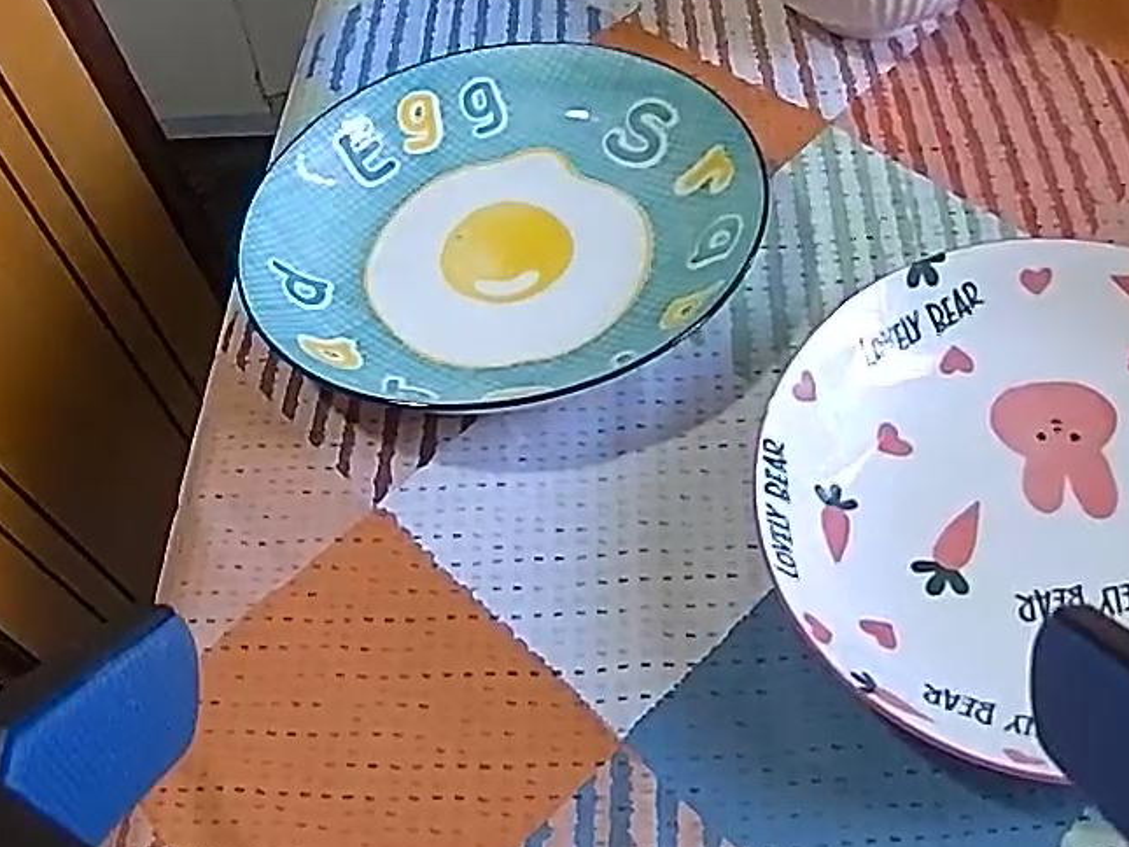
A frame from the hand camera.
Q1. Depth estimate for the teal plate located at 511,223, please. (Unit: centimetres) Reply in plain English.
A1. The distance between the lens and the teal plate located at 511,223 is 50.3 cm.

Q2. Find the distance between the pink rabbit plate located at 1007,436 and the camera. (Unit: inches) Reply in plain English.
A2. Seen from the camera, the pink rabbit plate located at 1007,436 lies at a depth of 16.0 in.

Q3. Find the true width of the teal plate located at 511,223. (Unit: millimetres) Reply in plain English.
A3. The teal plate located at 511,223 measures 197 mm across.

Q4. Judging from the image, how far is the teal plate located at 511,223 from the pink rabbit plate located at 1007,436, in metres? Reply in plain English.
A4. The Euclidean distance from the teal plate located at 511,223 to the pink rabbit plate located at 1007,436 measures 0.205 m.

